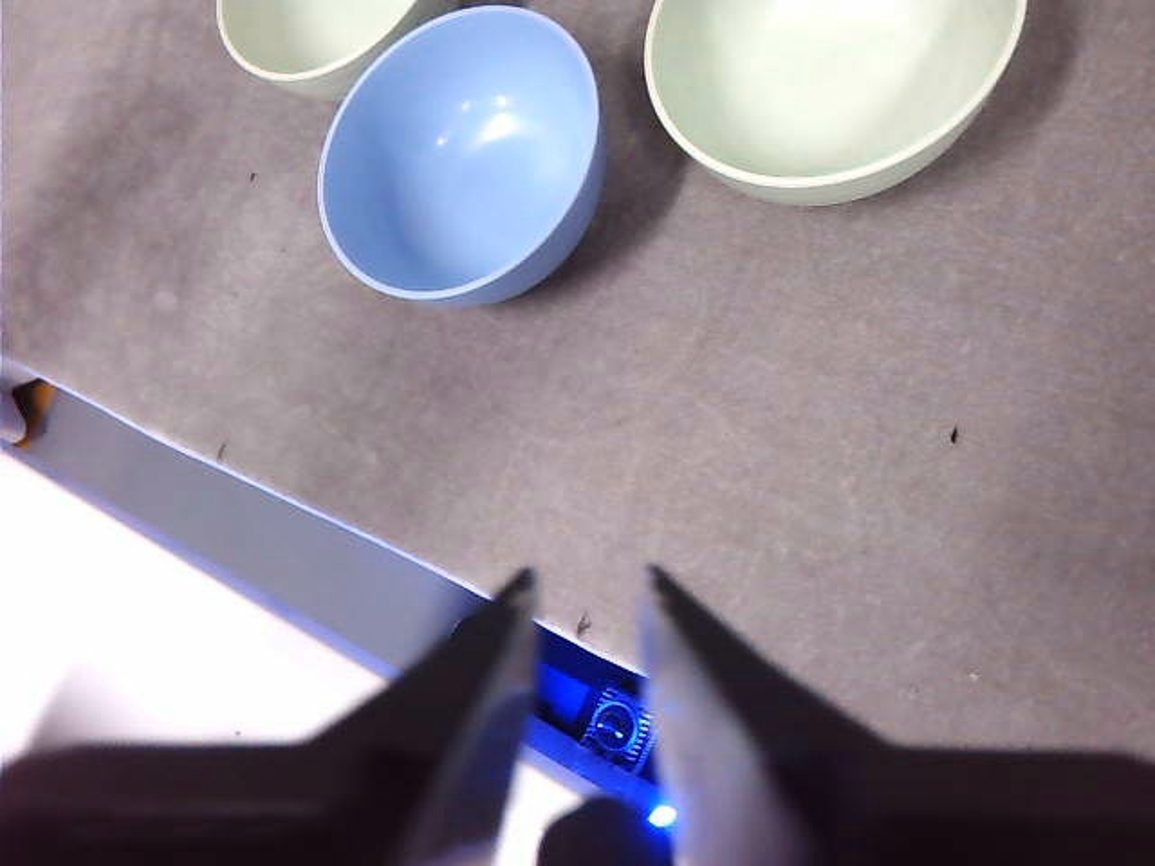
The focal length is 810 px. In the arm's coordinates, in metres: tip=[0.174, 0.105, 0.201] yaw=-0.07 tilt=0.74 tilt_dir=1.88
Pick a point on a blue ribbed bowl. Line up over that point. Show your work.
Blue ribbed bowl: at (459, 154)
Going straight down, the gripper lands at: (753, 648)
Error right in the picture ~ -0.132 m
Error up in the picture ~ 0.239 m
Picture right, in the arm's axes = (cos(yaw), sin(yaw)) = (cos(-0.07), sin(-0.07)) = (0.998, -0.070)
Picture up, in the arm's axes = (-sin(yaw), cos(yaw)) = (0.070, 0.998)
Move = error right * picture right + error up * picture up = -0.132 * (0.998, -0.070) + 0.239 * (0.070, 0.998) = (-0.115, 0.248) m
New position = tip + move = (0.174, 0.105) + (-0.115, 0.248) = (0.059, 0.353) m
Distance to move = sqrt((-0.115)**2 + 0.248**2) = 0.273 m
Lined up before the move (within 0.02 m)? 0.273 >= 0.02, so no
